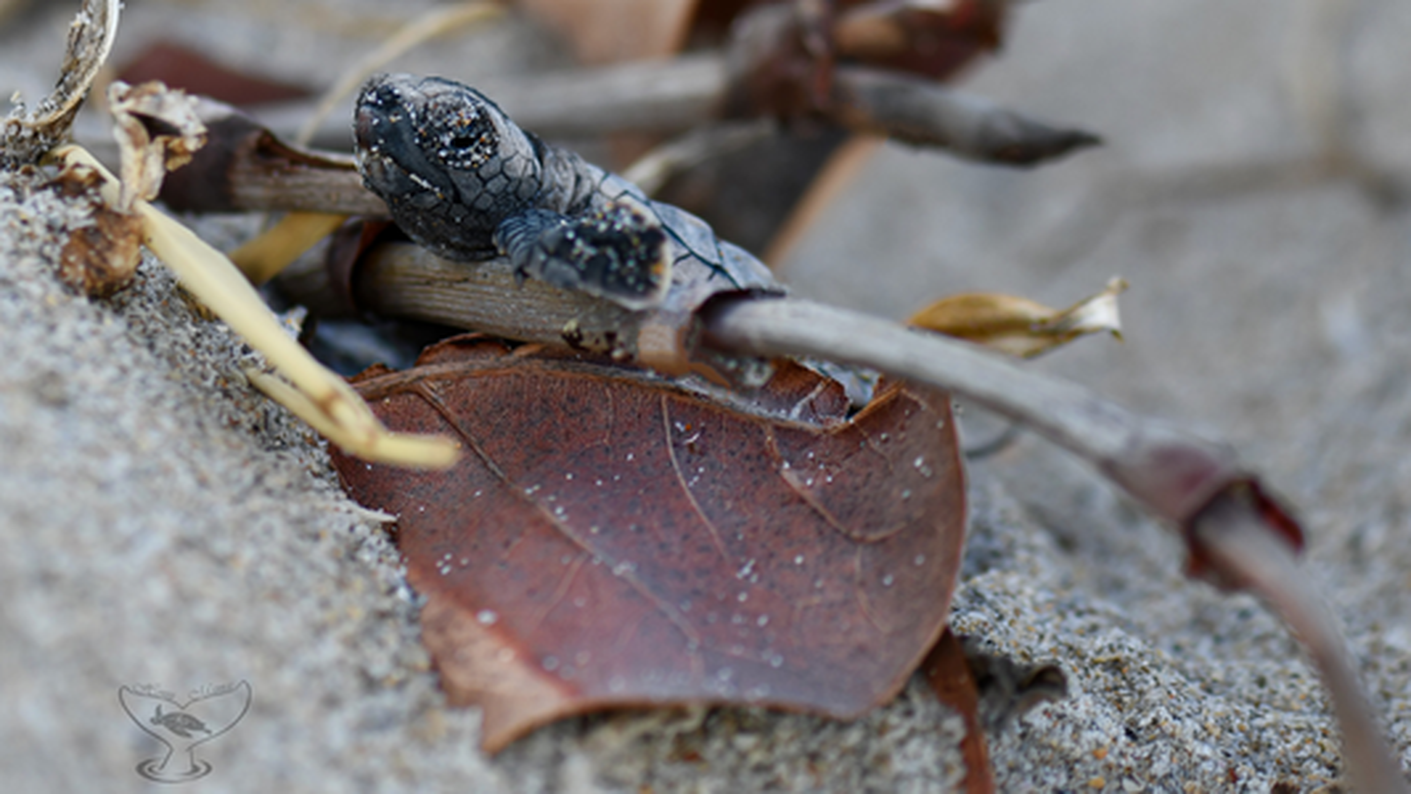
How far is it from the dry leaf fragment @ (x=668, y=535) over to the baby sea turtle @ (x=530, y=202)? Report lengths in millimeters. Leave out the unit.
35

